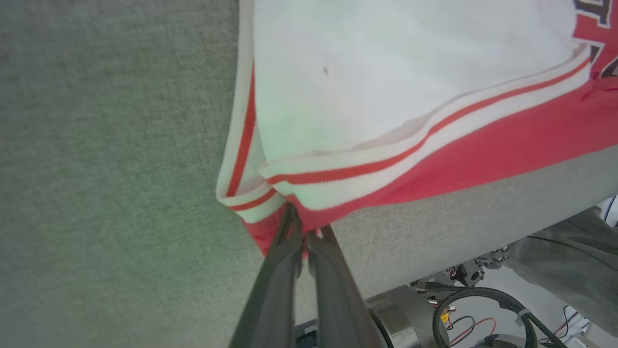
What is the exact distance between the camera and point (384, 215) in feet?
0.434

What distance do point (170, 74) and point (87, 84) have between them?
23 millimetres

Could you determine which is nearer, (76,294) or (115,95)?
(115,95)

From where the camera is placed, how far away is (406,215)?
0.452 ft

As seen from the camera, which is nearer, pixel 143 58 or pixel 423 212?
pixel 143 58

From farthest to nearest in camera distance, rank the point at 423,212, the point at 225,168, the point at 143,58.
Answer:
the point at 423,212, the point at 225,168, the point at 143,58

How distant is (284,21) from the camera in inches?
2.78

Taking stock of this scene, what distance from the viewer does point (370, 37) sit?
0.081 meters

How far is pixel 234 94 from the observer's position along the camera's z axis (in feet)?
0.260

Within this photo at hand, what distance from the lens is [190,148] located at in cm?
8.3

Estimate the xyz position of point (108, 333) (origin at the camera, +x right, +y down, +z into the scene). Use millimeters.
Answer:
(-95, 75, 107)

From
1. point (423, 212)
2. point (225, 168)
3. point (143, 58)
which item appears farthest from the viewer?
point (423, 212)

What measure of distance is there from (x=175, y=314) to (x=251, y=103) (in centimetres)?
10.8

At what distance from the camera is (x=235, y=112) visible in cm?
8.1

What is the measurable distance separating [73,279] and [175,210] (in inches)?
2.04

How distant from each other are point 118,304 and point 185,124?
0.089 meters

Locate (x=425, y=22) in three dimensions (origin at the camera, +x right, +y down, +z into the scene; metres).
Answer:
(0.044, -0.056, 0.085)

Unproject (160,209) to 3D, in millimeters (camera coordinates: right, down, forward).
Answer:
(-56, 13, 88)

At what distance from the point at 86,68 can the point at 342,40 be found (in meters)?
0.079

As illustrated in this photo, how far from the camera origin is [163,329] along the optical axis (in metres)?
0.115

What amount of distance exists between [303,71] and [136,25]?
1.97 inches

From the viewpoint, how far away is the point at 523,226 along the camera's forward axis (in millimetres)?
185

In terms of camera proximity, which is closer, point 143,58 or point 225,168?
point 143,58
